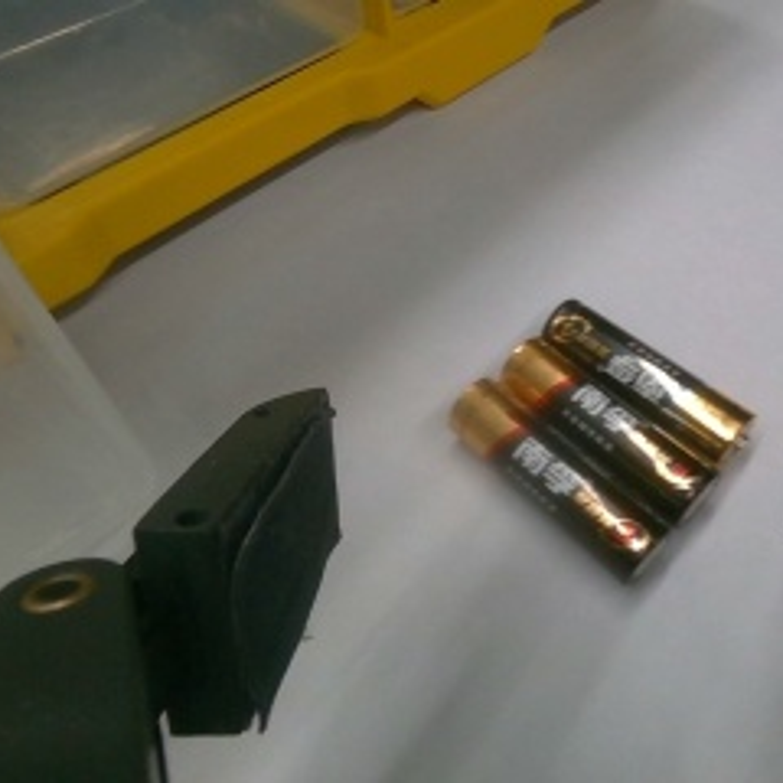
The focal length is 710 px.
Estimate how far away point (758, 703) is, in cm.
12.3
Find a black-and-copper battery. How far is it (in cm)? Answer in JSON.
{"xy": [546, 471], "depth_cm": 13.9}
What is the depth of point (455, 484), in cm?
14.7
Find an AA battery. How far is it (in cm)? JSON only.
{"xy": [637, 458], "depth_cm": 13.8}
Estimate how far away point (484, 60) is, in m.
0.23
